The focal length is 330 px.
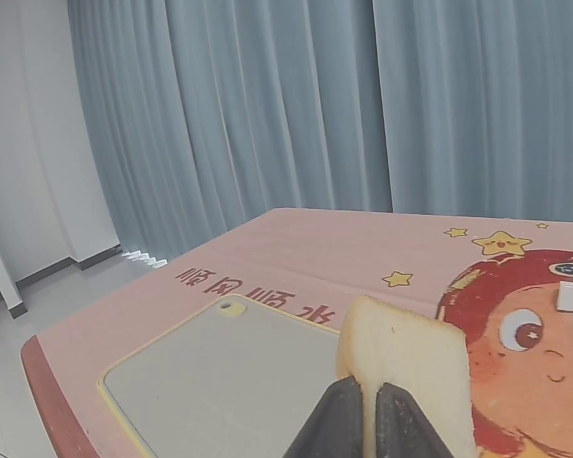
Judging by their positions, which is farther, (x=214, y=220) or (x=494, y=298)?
(x=214, y=220)

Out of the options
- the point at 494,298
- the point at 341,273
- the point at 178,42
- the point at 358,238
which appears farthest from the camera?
the point at 178,42

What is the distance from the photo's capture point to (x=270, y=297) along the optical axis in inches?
16.43

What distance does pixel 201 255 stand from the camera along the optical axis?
61.6cm

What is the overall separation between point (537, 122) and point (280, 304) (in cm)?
86.8

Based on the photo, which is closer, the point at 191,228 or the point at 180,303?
the point at 180,303

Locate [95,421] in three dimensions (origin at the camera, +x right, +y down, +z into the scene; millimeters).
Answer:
(-185, 174, 271)

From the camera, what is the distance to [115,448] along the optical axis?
0.238 meters

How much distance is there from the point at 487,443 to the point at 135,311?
0.453 meters

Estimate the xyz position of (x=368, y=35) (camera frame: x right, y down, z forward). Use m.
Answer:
(0.243, -0.644, 0.960)

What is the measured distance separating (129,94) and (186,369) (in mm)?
2339

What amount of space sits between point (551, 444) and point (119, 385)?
1.227 feet

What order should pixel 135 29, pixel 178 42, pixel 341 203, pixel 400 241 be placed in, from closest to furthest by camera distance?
pixel 400 241
pixel 341 203
pixel 178 42
pixel 135 29

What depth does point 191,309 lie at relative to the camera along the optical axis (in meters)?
0.431

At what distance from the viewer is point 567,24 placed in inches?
22.22

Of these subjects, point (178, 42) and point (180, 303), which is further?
point (178, 42)

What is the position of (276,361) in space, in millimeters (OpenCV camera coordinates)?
(-13, 122, 298)

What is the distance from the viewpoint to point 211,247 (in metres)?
0.642

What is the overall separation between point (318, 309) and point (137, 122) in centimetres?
226.5

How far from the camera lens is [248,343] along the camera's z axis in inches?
13.17

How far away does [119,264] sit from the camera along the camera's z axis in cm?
306.8

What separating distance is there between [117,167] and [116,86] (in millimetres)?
697

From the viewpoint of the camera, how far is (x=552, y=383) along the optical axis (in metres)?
0.179
